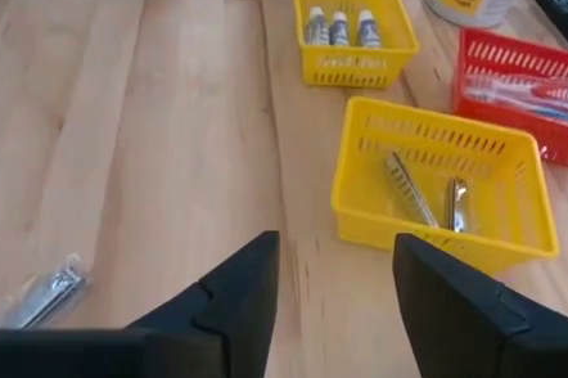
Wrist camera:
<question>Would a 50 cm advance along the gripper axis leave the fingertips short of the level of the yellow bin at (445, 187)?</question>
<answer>No</answer>
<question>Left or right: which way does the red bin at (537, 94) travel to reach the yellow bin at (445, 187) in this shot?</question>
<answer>left</answer>
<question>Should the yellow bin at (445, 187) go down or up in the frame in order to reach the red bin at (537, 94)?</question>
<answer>up</answer>
